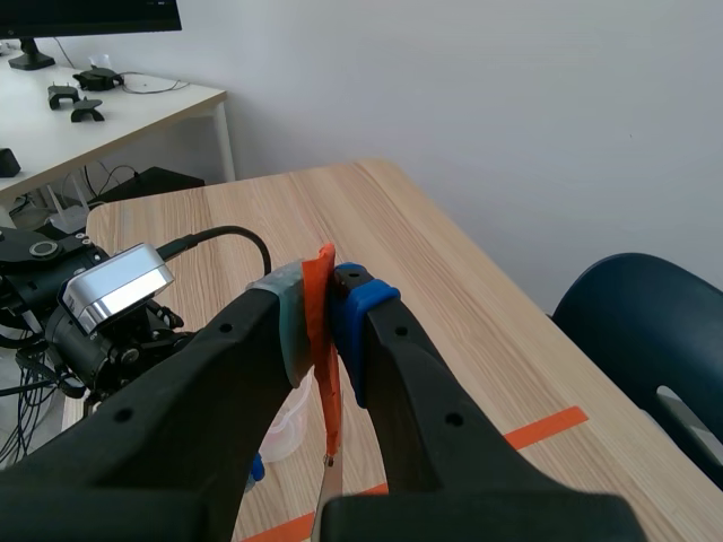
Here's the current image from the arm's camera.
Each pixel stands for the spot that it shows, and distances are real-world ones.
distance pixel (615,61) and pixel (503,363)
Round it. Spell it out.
twenty-six inches
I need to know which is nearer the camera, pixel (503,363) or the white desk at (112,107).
pixel (503,363)
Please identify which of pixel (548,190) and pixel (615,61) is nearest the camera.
pixel (615,61)
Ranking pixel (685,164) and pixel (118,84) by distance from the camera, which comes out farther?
pixel (118,84)
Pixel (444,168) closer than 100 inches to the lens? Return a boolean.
true
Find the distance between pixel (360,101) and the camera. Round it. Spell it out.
forty-four inches
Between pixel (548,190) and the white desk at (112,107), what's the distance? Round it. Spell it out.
forty-five inches
